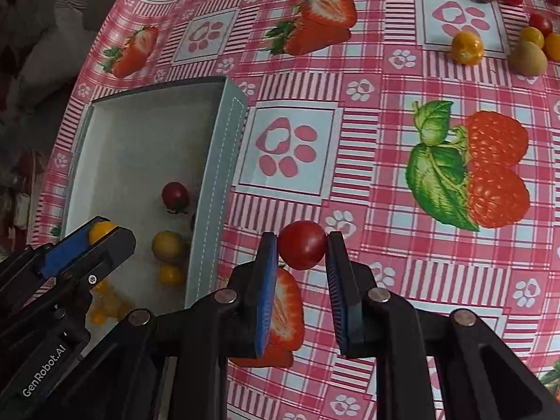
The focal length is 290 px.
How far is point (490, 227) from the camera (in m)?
0.141
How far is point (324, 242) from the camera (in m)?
0.116
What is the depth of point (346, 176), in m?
0.181
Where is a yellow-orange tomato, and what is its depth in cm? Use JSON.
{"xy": [466, 50], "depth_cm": 15.4}
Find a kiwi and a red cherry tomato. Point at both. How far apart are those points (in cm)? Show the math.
Kiwi: pixel (528, 60), depth ≈ 13.5 cm
Red cherry tomato: pixel (303, 241), depth ≈ 11.2 cm
Offset in the image plane ≈ 18.2 cm
Depth offset = 13.5 - 11.2 = 2.3 cm
Distance = sqrt(offset in the image plane^2 + depth offset^2) = sqrt(18.2^2 + 2.3^2) = 18.3 cm
